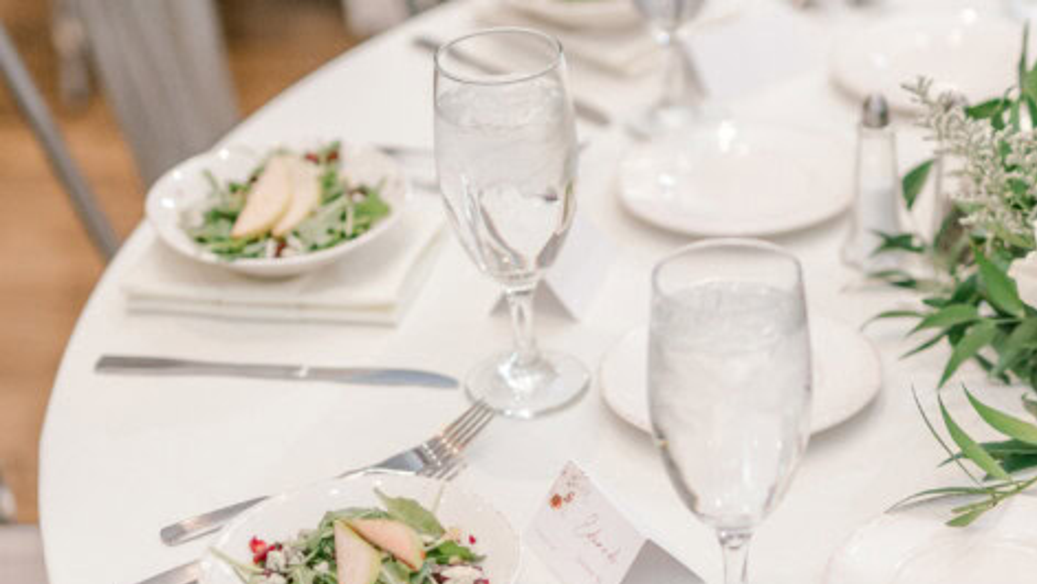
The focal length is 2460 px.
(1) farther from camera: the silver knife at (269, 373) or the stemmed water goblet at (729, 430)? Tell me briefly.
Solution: The silver knife.
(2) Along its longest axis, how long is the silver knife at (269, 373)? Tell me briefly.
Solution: Looks like 22 cm.
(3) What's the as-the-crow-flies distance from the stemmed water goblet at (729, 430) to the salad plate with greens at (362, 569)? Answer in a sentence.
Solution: It comes to 22 cm.
